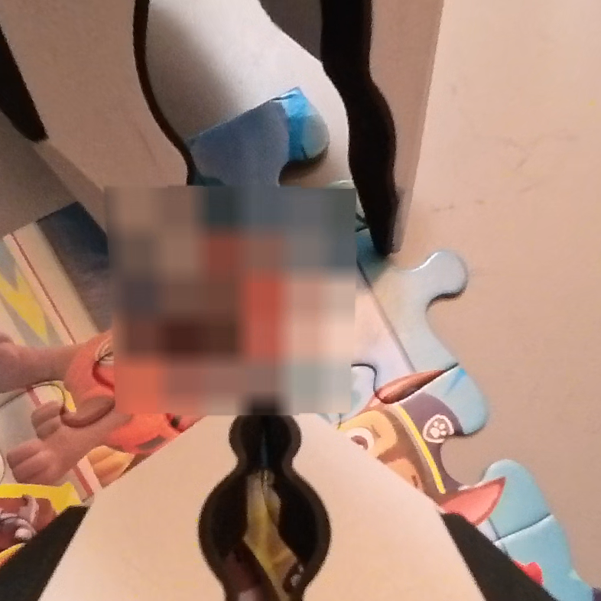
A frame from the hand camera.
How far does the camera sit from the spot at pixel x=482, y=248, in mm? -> Estimated at 175 mm.
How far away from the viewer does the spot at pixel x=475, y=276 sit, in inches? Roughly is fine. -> Its depth is about 7 in.
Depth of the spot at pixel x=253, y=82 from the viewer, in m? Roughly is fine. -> Estimated at 0.19 m.
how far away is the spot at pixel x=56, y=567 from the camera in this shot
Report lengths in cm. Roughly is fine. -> Somewhere near 8 cm.
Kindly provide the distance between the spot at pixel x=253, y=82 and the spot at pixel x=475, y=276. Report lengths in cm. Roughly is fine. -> I'd say 8 cm.
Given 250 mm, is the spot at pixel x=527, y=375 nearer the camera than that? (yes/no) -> yes
